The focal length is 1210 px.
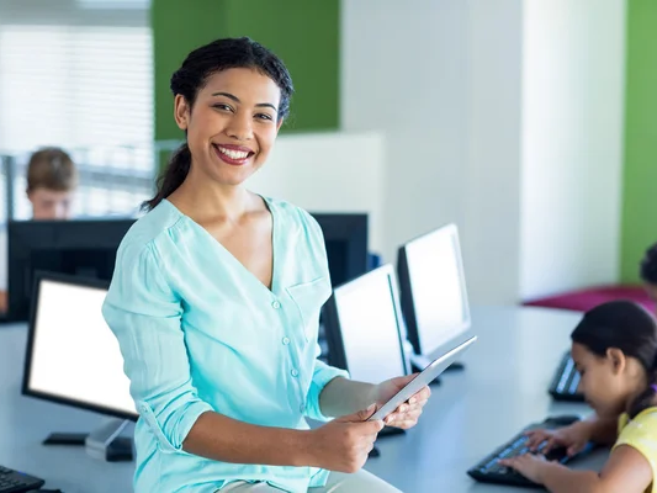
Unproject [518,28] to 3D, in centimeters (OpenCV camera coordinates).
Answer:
(82, -94, 522)

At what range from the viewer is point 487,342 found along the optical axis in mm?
3452

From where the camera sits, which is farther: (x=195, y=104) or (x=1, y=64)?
(x=1, y=64)

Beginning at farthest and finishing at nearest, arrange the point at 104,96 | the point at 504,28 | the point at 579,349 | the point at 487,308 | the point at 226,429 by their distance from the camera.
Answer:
1. the point at 104,96
2. the point at 504,28
3. the point at 487,308
4. the point at 579,349
5. the point at 226,429

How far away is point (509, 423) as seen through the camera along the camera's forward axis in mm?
2695

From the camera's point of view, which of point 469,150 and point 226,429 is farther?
point 469,150

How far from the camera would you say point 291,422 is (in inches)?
73.3

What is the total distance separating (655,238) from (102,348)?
3788mm

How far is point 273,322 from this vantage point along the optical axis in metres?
1.82

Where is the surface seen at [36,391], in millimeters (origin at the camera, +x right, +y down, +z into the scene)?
(-636, 315, 2635)

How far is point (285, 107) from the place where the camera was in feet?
6.19

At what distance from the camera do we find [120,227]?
3.11m

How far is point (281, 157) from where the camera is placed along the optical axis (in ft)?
17.9

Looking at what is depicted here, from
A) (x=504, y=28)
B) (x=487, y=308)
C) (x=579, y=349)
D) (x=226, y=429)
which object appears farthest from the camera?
(x=504, y=28)

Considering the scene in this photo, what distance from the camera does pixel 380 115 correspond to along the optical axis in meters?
5.88

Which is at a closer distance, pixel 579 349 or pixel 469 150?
pixel 579 349

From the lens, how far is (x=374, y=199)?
5.91m

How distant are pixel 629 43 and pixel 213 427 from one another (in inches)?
175

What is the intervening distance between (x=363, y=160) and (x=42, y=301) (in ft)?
10.9

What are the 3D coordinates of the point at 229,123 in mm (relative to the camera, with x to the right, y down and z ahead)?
(-146, -181, 1787)

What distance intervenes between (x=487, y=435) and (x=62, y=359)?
931 mm

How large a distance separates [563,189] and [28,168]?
8.54ft

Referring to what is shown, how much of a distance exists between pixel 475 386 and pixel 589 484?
34.4 inches
